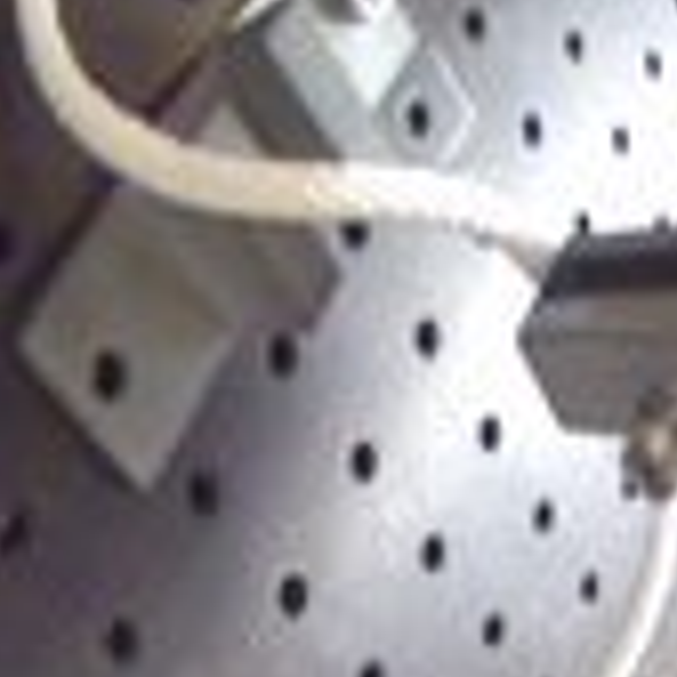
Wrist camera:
<question>distance the surface at (213, 576) and the surface at (141, 286)
Use cm.</question>
<answer>4.1 cm</answer>
<question>How far is the grey bracket at (181, 302) from me, looking through this camera (cm)?</question>
<answer>14.1 cm</answer>
<question>Figure out whether the surface at (213, 576) or the surface at (527, 68) is nearer the camera.</question>
<answer>The surface at (213, 576)</answer>
<question>I'd like the distance from the camera to the surface at (439, 350). Use cm.</question>
<answer>17.8 cm</answer>
